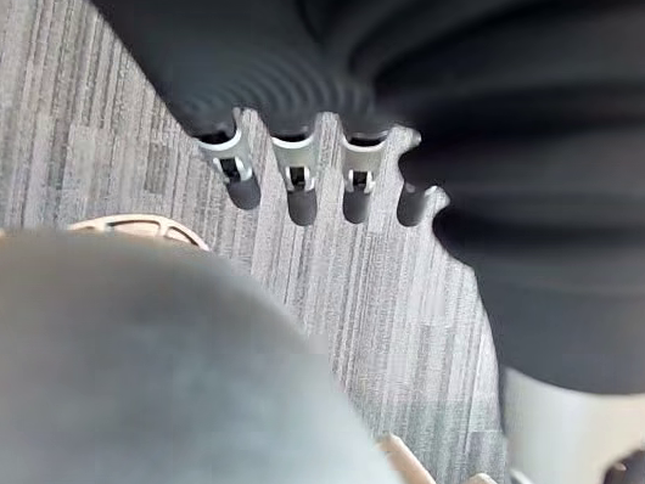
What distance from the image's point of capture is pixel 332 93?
0.266 ft

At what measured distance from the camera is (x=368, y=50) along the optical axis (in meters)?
0.061

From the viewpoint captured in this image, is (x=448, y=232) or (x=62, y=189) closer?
(x=448, y=232)

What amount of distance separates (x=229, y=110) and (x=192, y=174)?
0.580m

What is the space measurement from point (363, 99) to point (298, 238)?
665 mm

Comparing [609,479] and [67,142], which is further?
[67,142]

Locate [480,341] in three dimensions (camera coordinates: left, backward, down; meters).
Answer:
(-0.444, -1.001, 0.279)

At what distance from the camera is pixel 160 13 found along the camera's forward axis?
74mm

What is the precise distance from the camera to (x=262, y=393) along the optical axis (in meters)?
0.069

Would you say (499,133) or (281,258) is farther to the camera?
(281,258)

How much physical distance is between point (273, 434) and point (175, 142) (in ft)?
2.132

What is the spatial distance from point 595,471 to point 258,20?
0.103 m

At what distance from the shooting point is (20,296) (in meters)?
0.076

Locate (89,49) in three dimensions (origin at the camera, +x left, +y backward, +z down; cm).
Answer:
(34.1, -58.1, -28.1)

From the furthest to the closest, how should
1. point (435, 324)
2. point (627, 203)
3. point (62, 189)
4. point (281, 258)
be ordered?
point (435, 324)
point (281, 258)
point (62, 189)
point (627, 203)

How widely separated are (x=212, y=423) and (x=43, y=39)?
2.267 ft

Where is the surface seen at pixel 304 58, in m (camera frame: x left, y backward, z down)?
(0.003, -0.073, -0.035)

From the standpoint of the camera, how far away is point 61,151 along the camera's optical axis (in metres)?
0.564

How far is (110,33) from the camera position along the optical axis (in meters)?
0.595

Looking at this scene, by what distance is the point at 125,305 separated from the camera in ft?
0.256

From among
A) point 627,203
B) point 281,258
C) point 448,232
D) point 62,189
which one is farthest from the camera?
point 281,258

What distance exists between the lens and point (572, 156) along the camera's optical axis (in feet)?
0.149
